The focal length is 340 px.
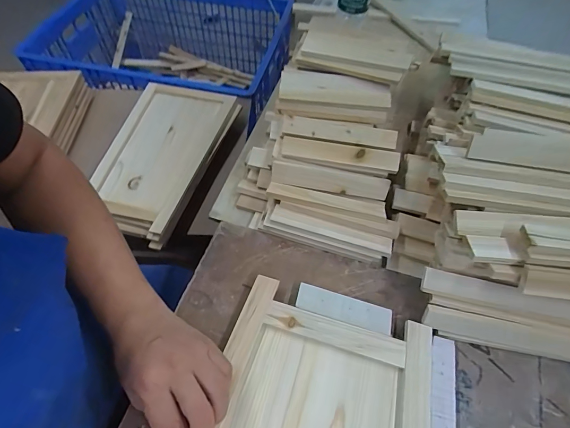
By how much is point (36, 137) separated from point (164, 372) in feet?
0.914

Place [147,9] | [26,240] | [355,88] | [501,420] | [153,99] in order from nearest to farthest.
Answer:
[26,240] → [501,420] → [355,88] → [153,99] → [147,9]

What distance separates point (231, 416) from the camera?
1.116 ft

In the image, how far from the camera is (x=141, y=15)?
157.7 centimetres

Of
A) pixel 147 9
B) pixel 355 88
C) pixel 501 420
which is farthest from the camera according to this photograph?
pixel 147 9

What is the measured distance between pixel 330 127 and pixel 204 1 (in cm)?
131.1

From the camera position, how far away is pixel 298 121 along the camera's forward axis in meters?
0.470

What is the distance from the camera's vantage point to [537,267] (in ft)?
1.070

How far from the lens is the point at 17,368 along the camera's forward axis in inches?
8.39

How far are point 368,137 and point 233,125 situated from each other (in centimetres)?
58.2

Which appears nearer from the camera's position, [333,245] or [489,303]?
[489,303]

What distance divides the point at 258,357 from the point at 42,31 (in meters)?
1.564

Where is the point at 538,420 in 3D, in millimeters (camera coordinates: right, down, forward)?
(263, 214, 357)

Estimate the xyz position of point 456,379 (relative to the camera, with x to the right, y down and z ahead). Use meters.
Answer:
(0.188, 0.181, 0.375)

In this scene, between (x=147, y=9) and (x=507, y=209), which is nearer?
(x=507, y=209)

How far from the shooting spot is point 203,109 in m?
0.973

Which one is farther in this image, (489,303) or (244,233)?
(244,233)

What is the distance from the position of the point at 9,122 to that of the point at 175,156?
0.682 m

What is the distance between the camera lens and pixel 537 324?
1.206ft

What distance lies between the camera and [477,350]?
0.393m

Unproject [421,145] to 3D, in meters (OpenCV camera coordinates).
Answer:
(0.215, -0.108, 0.541)

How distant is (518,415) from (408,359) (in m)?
0.124

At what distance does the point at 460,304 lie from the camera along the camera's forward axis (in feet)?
1.239
